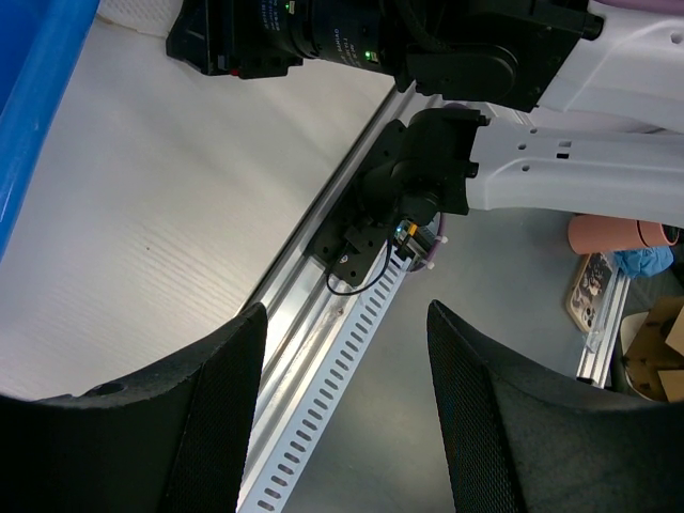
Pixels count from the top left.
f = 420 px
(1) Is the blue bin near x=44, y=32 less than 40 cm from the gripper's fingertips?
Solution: Yes.
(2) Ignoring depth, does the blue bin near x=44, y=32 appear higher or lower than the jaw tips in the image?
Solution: Higher.
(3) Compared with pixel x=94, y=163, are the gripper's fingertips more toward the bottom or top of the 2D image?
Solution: Bottom.
